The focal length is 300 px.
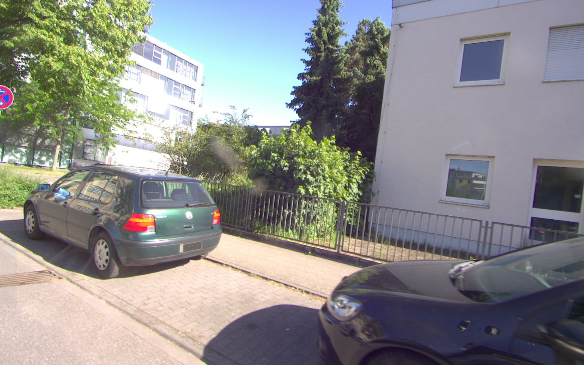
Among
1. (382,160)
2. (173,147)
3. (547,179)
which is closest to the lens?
(382,160)

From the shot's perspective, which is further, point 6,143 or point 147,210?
point 6,143

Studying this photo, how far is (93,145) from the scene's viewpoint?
3390 cm

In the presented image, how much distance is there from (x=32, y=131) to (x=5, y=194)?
2765cm

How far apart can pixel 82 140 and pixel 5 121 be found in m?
5.52

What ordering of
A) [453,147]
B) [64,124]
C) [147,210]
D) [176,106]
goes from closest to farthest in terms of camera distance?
[147,210], [453,147], [64,124], [176,106]

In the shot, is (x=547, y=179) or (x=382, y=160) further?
(x=547, y=179)

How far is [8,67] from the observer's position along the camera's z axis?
9.72 meters

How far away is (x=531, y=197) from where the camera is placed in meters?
8.76

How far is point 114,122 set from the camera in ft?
95.0

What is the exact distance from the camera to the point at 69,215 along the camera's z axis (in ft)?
14.4

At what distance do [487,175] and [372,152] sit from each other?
202 inches

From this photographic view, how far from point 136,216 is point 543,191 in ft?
46.0

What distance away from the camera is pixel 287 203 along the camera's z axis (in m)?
7.24

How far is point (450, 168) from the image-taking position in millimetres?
9741

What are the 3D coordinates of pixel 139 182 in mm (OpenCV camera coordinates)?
(-2066, -112, 4024)

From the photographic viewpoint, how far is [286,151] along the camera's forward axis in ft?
23.5

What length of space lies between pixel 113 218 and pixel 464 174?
12.0m

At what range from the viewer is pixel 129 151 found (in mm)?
37066

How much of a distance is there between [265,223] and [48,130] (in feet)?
107

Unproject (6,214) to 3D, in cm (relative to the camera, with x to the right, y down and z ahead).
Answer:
(-668, 54, 699)

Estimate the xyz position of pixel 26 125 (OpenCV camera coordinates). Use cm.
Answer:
(-2488, -587, 2792)

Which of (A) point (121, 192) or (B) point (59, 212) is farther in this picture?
(B) point (59, 212)
